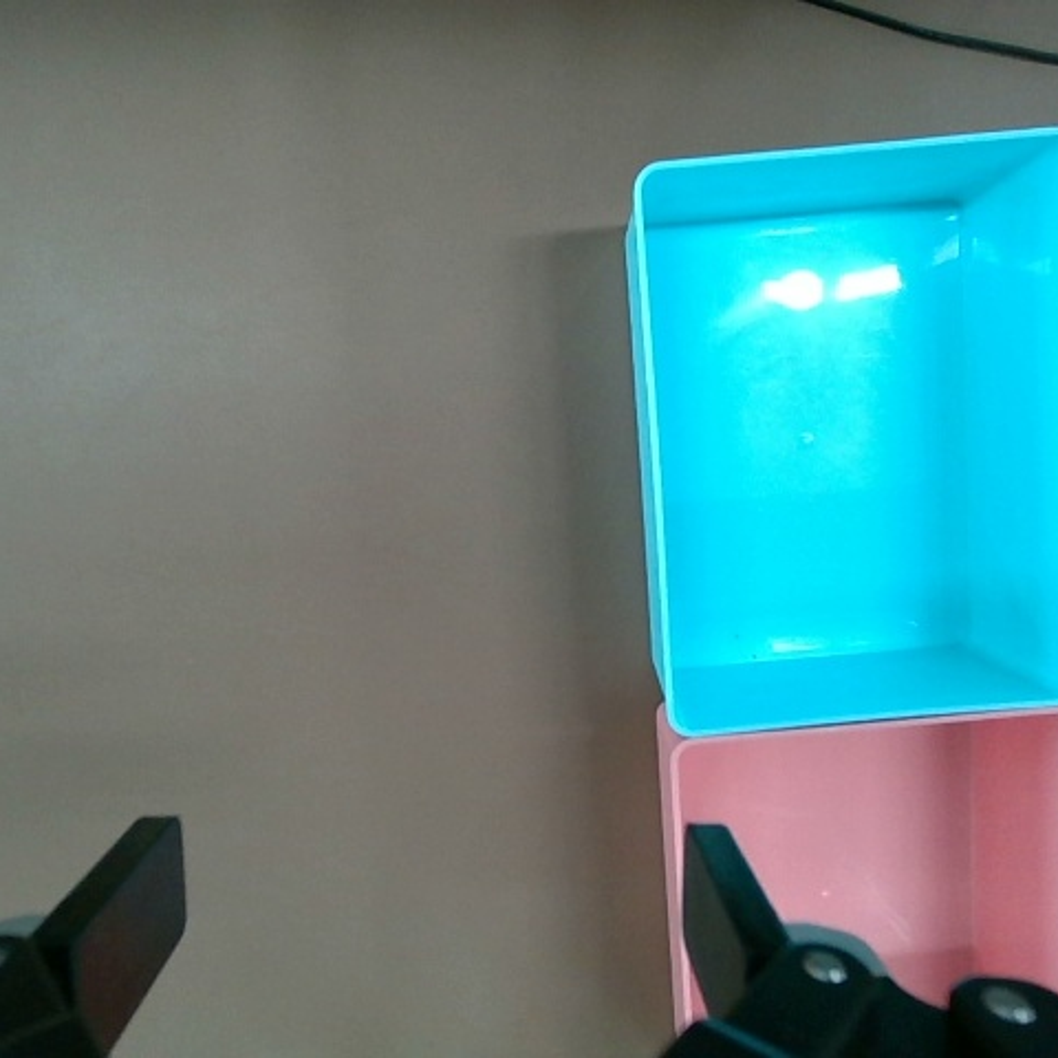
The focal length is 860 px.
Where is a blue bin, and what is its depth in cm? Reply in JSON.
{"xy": [856, 314], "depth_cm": 56.1}
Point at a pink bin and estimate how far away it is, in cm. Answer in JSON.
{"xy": [915, 836], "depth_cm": 59.6}
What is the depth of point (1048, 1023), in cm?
9.3
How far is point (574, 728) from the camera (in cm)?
59.4
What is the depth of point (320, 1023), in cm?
62.4
